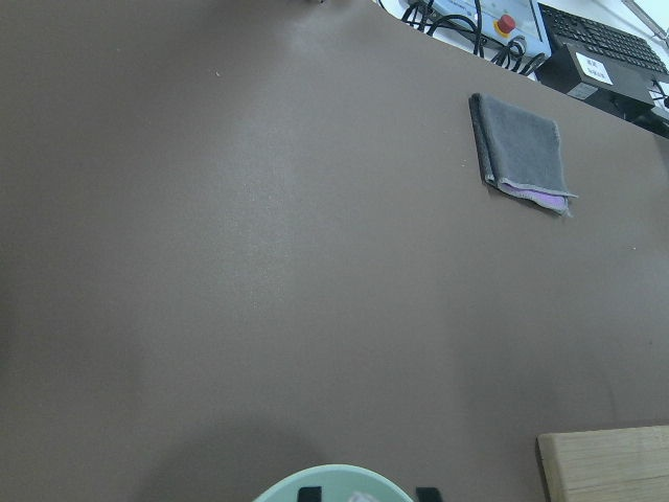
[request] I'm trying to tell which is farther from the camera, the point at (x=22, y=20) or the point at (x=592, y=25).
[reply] point at (x=592, y=25)
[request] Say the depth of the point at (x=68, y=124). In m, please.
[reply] 0.310
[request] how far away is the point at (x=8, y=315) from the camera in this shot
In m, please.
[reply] 0.254
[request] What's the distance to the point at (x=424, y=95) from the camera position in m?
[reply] 0.505
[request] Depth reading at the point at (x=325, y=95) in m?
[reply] 0.434
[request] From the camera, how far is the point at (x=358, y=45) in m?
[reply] 0.485
